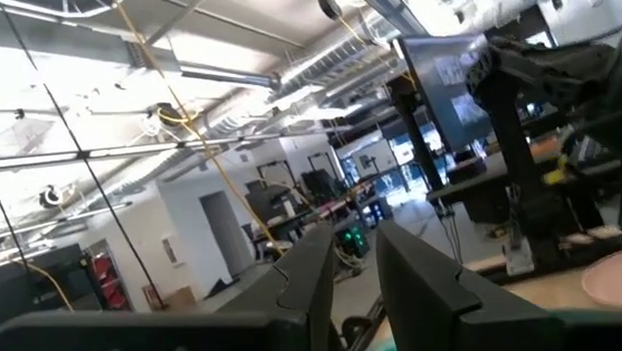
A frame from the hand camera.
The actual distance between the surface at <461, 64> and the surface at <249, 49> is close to 3.48 meters.
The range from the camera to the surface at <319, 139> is 5.95 meters.
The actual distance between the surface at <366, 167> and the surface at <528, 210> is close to 5.05 meters.
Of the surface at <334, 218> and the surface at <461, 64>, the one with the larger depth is the surface at <334, 218>.
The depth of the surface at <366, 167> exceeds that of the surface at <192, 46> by 1.77 meters.
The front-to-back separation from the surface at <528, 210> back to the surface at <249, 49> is 3.76 meters.
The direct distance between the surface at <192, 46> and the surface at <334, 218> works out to 2.85 meters.
